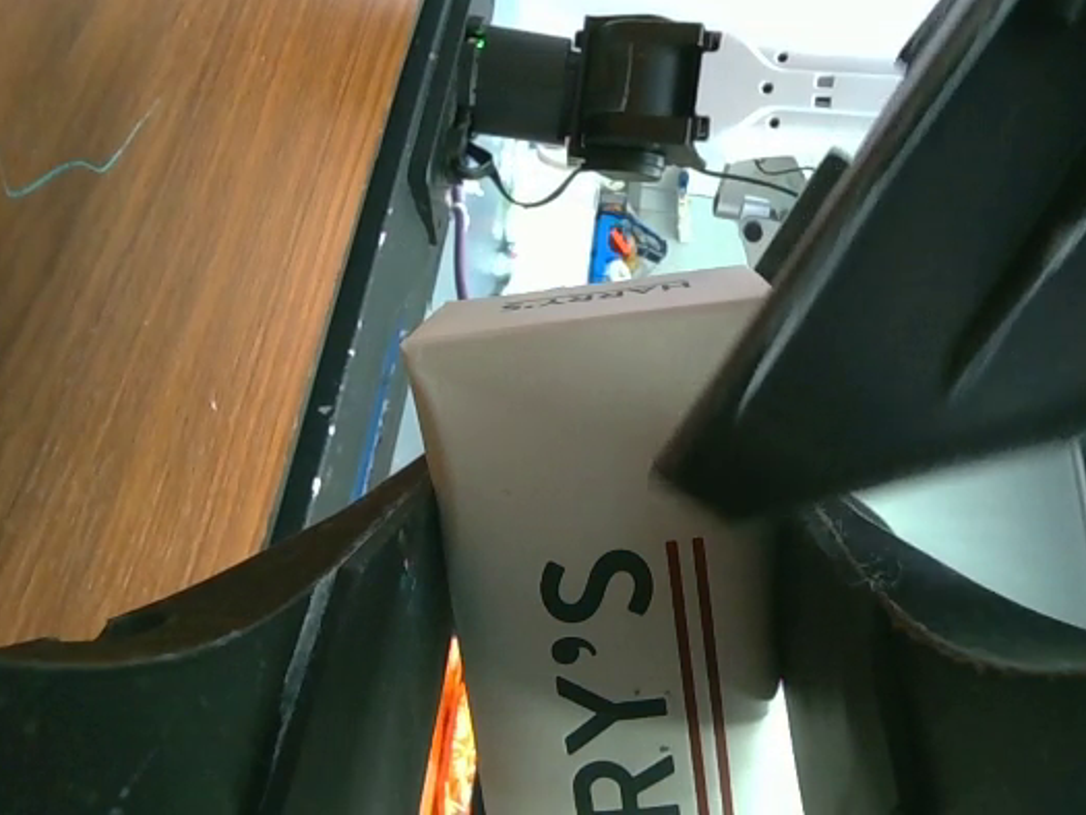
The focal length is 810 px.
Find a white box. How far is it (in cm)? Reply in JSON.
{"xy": [613, 617], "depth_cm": 11.6}
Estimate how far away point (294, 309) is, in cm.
26.2
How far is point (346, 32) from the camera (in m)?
0.276
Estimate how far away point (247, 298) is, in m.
0.221
